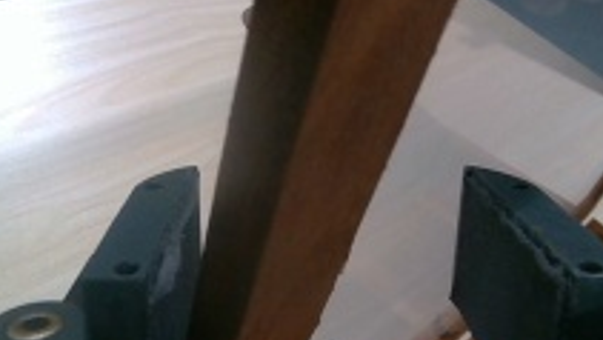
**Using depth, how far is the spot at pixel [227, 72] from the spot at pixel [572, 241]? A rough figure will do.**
About 339 mm

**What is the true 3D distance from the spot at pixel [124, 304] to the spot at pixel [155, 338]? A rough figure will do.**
About 6 mm

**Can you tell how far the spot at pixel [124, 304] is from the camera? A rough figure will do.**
About 72 mm

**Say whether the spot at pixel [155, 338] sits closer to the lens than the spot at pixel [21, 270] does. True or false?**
True

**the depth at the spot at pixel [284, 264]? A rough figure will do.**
About 65 mm

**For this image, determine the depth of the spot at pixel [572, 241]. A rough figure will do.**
About 75 mm

